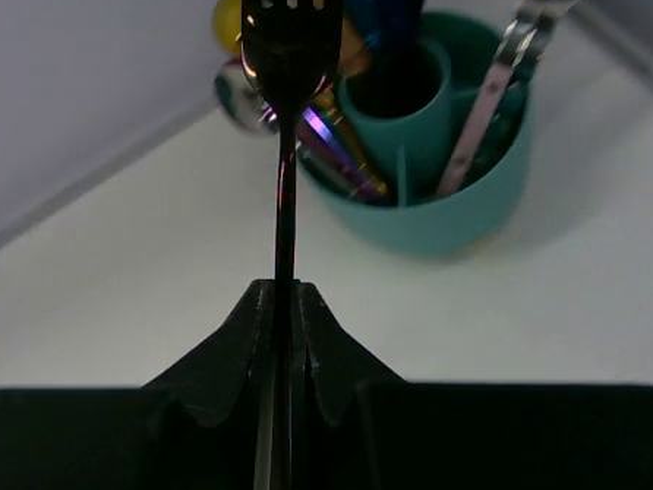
Tell me if the held fork seen at 287,57 is beyond 9 centimetres from the camera.
a. Yes b. No
-> a.
Tell me if pixel 557,252 is beyond 77 centimetres from the camera.
a. Yes b. No
-> b.
Tell me if pixel 491,225 is beyond 20 centimetres from the camera.
a. Yes b. No
-> a.
